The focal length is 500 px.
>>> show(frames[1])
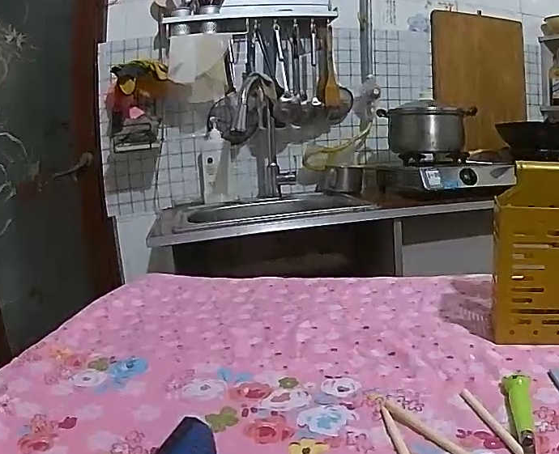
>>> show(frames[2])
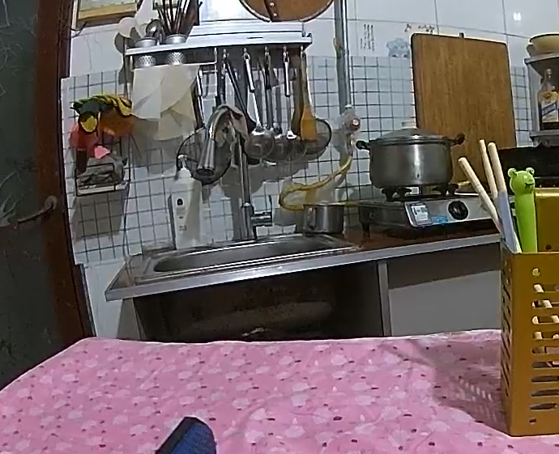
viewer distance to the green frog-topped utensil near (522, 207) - 1.1 ft
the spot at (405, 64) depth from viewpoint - 5.7 ft
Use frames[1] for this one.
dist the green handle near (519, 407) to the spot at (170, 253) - 3.1 ft
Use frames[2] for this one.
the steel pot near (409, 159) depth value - 4.5 ft
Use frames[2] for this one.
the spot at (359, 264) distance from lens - 3.9 ft
